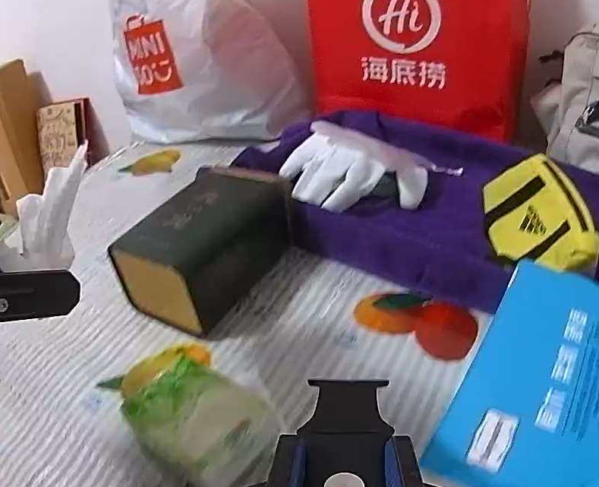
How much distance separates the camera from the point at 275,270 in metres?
0.36

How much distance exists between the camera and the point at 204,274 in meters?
0.29

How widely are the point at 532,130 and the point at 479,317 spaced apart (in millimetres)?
339

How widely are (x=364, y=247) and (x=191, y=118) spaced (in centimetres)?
31.3

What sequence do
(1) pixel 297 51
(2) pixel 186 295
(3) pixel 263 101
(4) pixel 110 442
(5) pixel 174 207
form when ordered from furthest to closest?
(1) pixel 297 51 → (3) pixel 263 101 → (5) pixel 174 207 → (2) pixel 186 295 → (4) pixel 110 442

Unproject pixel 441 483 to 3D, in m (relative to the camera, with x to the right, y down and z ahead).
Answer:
(0.053, 0.089, 0.153)

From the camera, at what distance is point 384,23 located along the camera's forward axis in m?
0.45

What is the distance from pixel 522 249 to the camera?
12.05 inches

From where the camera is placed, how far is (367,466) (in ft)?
0.36

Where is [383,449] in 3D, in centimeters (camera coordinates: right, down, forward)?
(2.2, 5.4, 11.4)

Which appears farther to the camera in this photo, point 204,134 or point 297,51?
point 297,51

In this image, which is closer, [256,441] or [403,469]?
[403,469]

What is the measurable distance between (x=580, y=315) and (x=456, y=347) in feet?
0.29

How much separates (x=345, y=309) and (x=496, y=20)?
0.32m

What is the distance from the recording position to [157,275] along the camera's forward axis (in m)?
0.29

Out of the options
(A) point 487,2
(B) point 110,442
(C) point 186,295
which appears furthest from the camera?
(A) point 487,2

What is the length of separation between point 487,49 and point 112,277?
0.41 meters

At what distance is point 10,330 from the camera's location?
336 mm

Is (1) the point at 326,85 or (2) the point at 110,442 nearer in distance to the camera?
(2) the point at 110,442

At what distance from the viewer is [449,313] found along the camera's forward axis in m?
0.30

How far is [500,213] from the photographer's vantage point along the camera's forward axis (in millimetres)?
329

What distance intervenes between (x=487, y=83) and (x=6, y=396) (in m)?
0.50

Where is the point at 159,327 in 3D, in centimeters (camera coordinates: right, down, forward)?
(-10.1, 5.7, 32.1)
